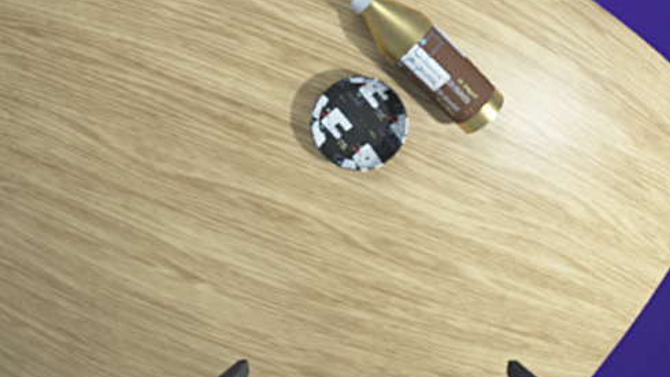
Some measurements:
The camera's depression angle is 71 degrees.
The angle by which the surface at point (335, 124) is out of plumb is 88 degrees.
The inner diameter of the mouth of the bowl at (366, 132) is 9 cm.
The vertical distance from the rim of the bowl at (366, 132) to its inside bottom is 2 cm.
